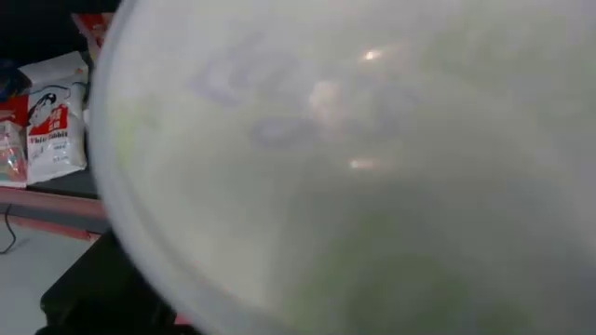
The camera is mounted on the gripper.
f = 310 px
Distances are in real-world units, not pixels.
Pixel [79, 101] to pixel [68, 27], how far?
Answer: They're about 162 mm apart.
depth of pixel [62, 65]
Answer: Maybe 527 mm.
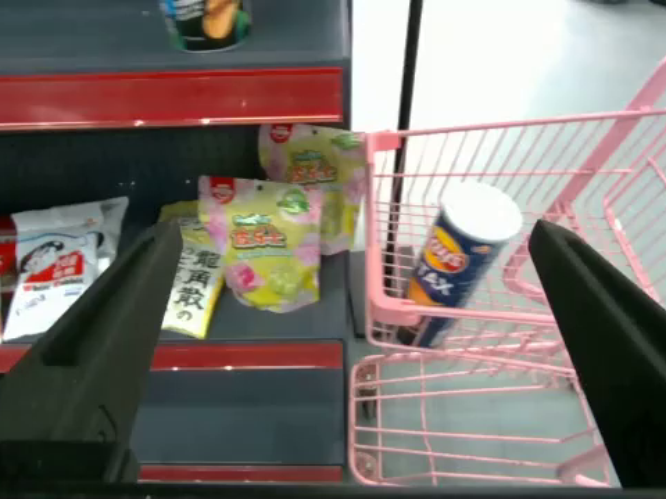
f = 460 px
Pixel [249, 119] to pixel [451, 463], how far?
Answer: They're about 945 mm apart.
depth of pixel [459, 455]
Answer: Maybe 1052 mm.
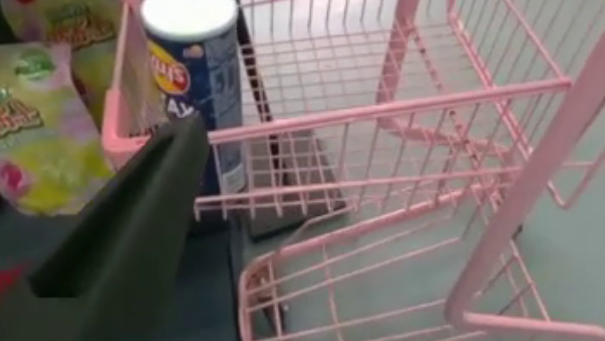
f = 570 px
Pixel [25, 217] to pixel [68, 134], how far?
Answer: They're about 140 mm apart.
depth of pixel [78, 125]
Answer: Maybe 641 mm.
